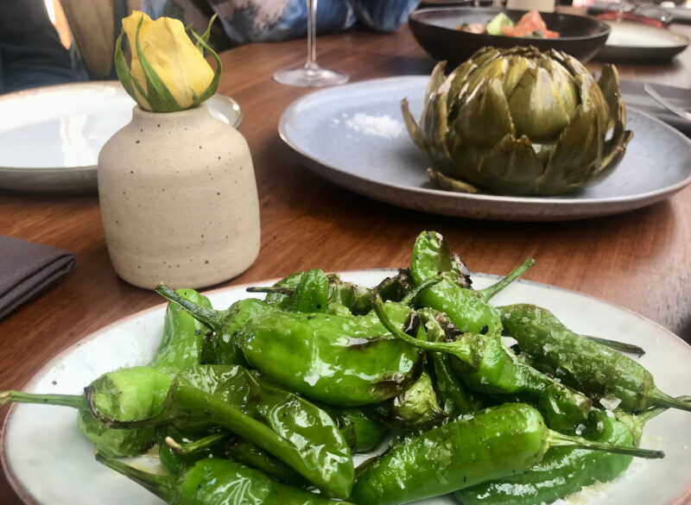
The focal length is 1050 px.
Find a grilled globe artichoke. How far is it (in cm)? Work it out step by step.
Pixel: (520, 123)
Endpoints: (406, 124), (624, 121)
Size in the image = √((624 - 406)² + (124 - 121)²) = 218 px
Physical size ≈ 11.4 cm
Depth = focal length · physical size / size in the image = 1050 · 11.4 / 218 = 54.9 cm
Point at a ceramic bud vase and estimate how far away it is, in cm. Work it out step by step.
Pixel: (178, 199)
Endpoints: (161, 113), (195, 287)
Size in the image = √((195 - 161)² + (287 - 113)²) = 177 px
Physical size ≈ 8.0 cm
Depth = focal length · physical size / size in the image = 1050 · 8.0 / 177 = 47.5 cm
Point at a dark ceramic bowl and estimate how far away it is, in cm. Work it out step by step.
Pixel: (467, 43)
Endpoints: (412, 31), (607, 34)
Size in the image = √((607 - 412)² + (34 - 31)²) = 195 px
Physical size ≈ 14.6 cm
Depth = focal length · physical size / size in the image = 1050 · 14.6 / 195 = 78.6 cm
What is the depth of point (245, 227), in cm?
49.1
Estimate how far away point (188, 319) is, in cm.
41.9
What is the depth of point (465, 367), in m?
0.39
